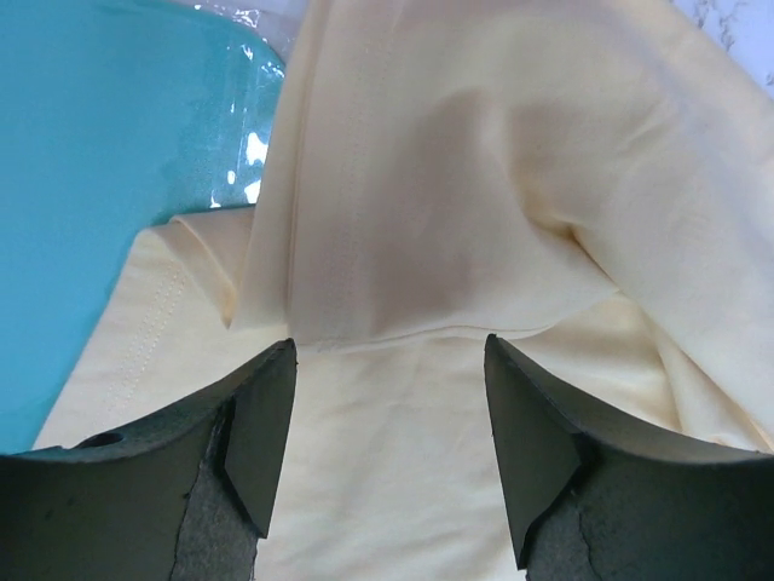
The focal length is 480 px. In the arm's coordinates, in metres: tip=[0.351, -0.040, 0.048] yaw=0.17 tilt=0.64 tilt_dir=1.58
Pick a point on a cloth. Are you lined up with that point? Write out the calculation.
Cloth: pixel (544, 172)
Where the gripper would land if lowered vertically: (384, 336)
Offset right in the picture: about 0.057 m
Offset up in the picture: about 0.054 m
Picture right, in the arm's axes = (cos(yaw), sin(yaw)) = (cos(0.17), sin(0.17)) = (0.986, 0.169)
Picture up, in the arm's axes = (-sin(yaw), cos(yaw)) = (-0.169, 0.986)
Move = offset right * picture right + offset up * picture up = 0.057 * (0.986, 0.169) + 0.054 * (-0.169, 0.986) = (0.047, 0.063) m
Target = tip + move = (0.351, -0.040) + (0.047, 0.063) = (0.398, 0.023) m
Length of the move = sqrt(0.047^2 + 0.063^2) = 0.079 m
Lined up (within 0.02 m)? 0.079 >= 0.02, so no
